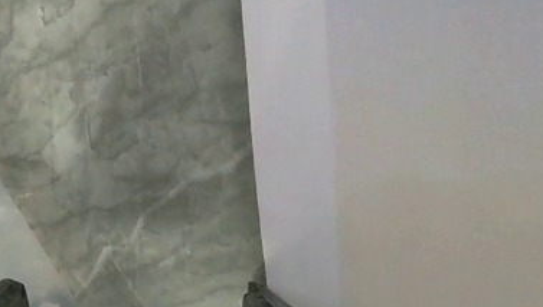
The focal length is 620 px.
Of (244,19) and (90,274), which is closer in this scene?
(244,19)

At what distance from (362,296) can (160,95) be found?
0.213 ft

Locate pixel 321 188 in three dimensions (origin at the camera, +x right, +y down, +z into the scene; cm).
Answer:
(1.0, 0.8, 13.9)

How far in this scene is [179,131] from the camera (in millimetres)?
148

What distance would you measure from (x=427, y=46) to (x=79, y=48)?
0.080 metres

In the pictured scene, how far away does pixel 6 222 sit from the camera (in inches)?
6.41

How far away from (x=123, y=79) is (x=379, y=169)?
0.207ft

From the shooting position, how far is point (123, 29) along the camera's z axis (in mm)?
146

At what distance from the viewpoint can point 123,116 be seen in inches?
5.96

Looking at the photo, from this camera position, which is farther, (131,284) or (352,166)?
(131,284)

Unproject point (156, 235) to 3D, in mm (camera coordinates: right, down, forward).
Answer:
(-30, 21, 156)

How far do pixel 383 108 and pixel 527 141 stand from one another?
0.087 feet

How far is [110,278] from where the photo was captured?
16.4 centimetres

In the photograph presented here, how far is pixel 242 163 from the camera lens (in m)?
0.144

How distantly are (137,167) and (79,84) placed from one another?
2.6 cm

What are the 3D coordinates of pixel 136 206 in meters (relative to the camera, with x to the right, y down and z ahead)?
(-0.035, 0.014, 0.156)

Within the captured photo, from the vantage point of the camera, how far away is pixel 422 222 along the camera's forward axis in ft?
0.441

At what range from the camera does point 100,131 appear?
155mm

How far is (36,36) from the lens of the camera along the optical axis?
154mm

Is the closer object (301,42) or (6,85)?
(301,42)

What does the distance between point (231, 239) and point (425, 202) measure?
0.147 feet
